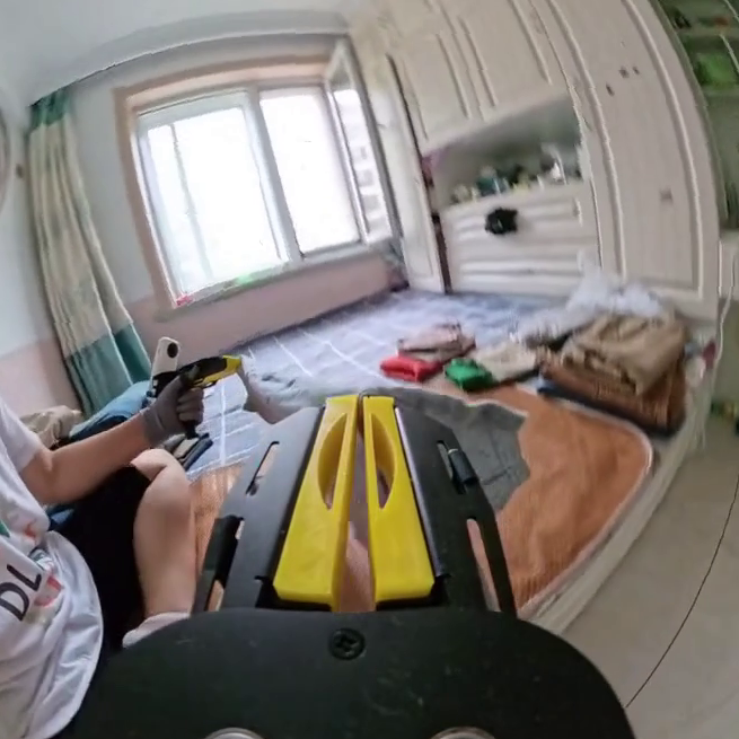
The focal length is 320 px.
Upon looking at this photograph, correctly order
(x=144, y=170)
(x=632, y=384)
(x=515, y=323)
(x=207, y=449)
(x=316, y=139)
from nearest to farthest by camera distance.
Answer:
(x=632, y=384) < (x=207, y=449) < (x=515, y=323) < (x=144, y=170) < (x=316, y=139)

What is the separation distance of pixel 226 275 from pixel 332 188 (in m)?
1.269

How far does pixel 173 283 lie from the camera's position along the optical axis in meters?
2.242

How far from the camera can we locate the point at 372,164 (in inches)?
92.28

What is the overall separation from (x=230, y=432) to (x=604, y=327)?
133.4 cm

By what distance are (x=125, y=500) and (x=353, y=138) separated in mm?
3054

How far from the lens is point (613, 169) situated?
1002mm

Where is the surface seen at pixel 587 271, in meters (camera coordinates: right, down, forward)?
(1.051, -0.503, 1.298)

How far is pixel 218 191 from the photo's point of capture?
7.714 ft

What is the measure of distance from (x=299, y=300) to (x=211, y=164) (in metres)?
1.486

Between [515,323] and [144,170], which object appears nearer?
[515,323]

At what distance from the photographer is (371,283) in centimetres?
286.5

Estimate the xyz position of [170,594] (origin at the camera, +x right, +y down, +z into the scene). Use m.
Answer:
(-0.368, 0.396, 0.414)

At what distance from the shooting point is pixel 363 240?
113.52 inches

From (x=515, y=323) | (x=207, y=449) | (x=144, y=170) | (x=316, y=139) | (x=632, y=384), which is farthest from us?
(x=316, y=139)

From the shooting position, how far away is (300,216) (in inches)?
106.08

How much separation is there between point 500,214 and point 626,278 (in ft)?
2.549

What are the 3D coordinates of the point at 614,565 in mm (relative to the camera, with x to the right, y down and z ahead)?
(438, 334, 386)

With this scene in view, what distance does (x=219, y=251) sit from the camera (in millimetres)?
2505

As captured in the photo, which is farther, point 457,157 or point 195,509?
point 457,157

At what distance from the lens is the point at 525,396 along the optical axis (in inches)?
35.79

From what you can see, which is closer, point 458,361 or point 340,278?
point 458,361

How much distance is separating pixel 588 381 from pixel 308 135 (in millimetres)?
3080
